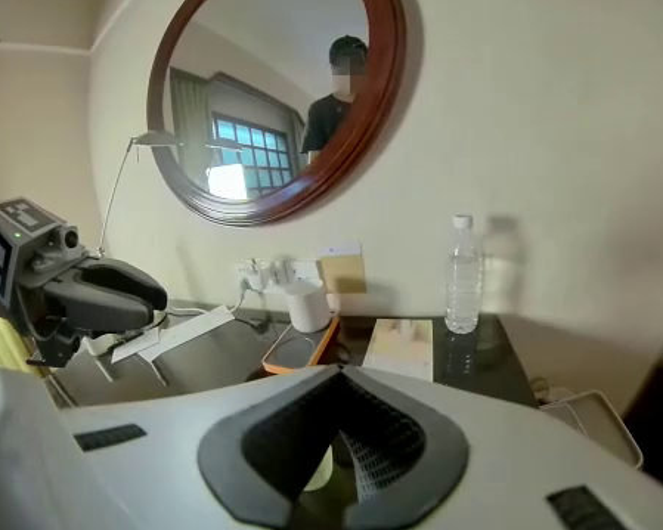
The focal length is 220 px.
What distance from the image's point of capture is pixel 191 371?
0.407 metres

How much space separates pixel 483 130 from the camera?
30.4cm

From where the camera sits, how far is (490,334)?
1.148 feet

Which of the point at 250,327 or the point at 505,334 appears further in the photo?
the point at 250,327

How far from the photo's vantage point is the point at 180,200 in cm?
57.8

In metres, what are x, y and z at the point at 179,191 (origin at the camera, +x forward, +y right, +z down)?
(0.571, -0.452, -0.212)

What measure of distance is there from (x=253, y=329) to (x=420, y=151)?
542 millimetres

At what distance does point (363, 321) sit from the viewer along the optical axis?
49.2 centimetres

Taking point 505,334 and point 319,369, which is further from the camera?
point 505,334

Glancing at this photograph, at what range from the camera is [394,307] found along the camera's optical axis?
19.13 inches

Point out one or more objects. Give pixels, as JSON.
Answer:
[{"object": "cup", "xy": [321, 468]}]

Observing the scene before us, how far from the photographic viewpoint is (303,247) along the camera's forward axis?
51.6cm

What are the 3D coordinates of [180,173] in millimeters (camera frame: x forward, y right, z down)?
(564, -451, -265)

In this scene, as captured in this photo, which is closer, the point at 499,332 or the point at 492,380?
the point at 492,380

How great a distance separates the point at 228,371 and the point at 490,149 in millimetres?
647

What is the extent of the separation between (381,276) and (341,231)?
131mm

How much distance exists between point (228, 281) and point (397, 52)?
0.706m

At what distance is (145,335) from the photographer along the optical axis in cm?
54.6
